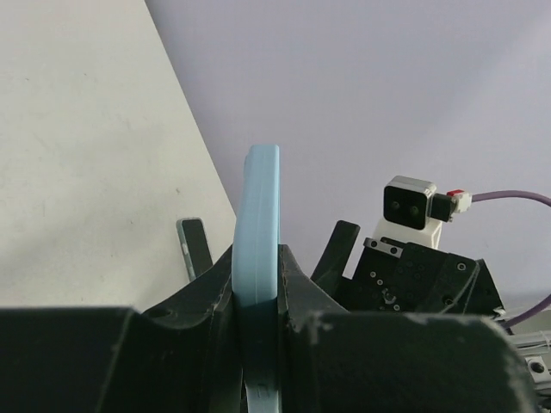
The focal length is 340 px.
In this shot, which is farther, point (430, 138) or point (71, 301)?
point (430, 138)

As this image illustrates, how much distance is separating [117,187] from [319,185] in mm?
472

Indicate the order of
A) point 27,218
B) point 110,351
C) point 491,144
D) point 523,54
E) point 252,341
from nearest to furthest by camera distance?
point 110,351
point 252,341
point 27,218
point 523,54
point 491,144

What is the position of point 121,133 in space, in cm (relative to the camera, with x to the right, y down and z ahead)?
(-23.6, -11.9, 52.3)

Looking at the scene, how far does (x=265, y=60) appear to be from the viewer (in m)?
0.730

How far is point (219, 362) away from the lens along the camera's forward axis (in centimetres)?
7.4

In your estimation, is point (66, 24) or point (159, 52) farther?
point (159, 52)

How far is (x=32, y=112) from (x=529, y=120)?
34.81 inches

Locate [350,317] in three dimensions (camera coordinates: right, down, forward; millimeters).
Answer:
(8, 11, 35)

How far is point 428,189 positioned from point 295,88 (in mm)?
514

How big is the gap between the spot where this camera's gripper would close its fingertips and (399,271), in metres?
0.190

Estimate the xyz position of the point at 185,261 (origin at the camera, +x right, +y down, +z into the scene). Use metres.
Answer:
(-0.152, 0.088, 0.585)

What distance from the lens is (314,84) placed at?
0.732 metres

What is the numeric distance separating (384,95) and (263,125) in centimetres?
27.1

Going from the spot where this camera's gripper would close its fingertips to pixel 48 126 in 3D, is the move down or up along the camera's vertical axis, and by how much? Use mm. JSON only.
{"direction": "up", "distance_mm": 118}

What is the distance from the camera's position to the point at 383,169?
2.570 feet

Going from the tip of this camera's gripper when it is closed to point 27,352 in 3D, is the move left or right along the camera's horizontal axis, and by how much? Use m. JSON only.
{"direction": "left", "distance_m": 0.019}

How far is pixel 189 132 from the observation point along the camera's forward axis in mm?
725

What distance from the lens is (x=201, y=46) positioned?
2.434 ft

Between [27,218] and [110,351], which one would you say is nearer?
[110,351]

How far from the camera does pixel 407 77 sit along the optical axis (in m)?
0.705

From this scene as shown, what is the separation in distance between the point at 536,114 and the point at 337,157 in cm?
42.1

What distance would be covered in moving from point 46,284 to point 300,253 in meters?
0.623

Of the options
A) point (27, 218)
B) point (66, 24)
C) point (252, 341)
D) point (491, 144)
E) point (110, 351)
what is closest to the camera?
point (110, 351)

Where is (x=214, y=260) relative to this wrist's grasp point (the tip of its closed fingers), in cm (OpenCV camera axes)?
(-11.3, 8.3, 52.8)

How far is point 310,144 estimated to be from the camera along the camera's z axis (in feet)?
2.564

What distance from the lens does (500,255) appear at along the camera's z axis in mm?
834
